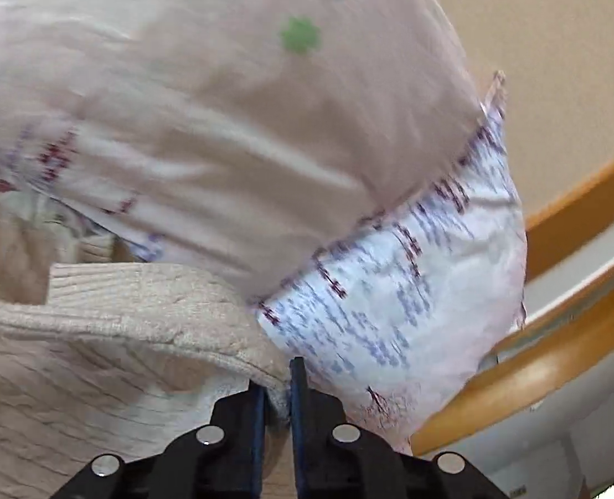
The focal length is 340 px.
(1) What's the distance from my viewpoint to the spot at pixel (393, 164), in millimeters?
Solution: It's 256 mm away.
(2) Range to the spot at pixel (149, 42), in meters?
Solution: I'd say 0.126 m.
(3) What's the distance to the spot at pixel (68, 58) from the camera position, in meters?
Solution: About 0.113 m from the camera.
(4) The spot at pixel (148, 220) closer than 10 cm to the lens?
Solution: No
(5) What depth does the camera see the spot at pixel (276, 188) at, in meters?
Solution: Roughly 0.222 m.
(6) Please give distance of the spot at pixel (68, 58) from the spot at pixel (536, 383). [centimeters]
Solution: That's roughly 185.2 cm.
